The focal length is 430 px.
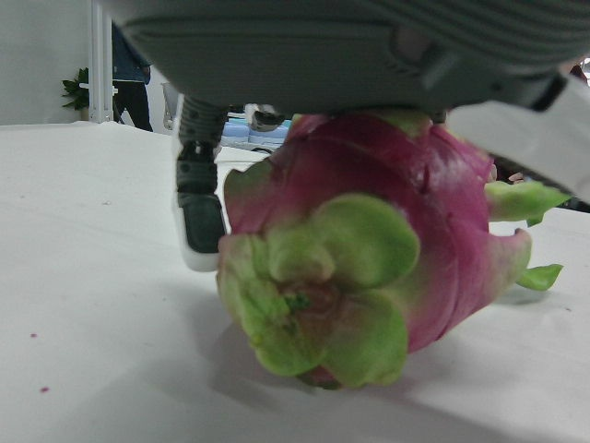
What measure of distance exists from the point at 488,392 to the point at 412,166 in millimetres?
105

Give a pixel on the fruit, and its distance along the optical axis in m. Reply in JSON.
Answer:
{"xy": [369, 267], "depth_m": 0.114}

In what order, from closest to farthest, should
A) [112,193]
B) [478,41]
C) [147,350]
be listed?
[478,41]
[147,350]
[112,193]

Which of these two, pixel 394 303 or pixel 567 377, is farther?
pixel 567 377

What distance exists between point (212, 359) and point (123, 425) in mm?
43

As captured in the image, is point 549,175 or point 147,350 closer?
point 549,175

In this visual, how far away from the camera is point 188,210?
161mm

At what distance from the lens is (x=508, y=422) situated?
0.503ft

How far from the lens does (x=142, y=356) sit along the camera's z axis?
0.547ft

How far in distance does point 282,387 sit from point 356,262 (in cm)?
7.1

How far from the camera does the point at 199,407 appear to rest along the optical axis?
14.5 cm

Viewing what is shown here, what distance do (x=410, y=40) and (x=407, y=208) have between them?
0.051 metres

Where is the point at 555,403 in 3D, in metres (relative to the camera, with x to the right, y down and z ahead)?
(0.101, 0.072, 0.166)

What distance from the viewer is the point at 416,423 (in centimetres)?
14.8

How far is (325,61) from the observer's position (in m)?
0.086

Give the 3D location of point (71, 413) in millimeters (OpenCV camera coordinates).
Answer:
(-72, 62, 136)

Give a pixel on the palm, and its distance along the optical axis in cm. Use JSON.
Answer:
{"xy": [349, 46], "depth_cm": 8.1}

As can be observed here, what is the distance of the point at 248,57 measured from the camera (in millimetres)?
85

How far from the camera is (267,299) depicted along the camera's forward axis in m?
0.121
